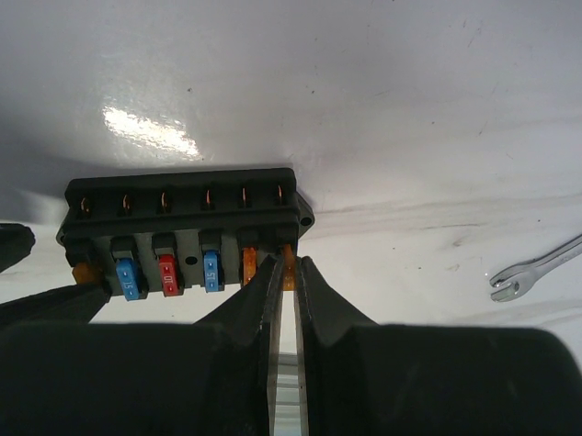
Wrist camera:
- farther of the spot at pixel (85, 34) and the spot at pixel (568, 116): spot at pixel (568, 116)
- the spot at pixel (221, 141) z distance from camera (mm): 151
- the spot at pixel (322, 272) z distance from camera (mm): 216
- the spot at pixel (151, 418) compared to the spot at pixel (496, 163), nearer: spot at pixel (151, 418)
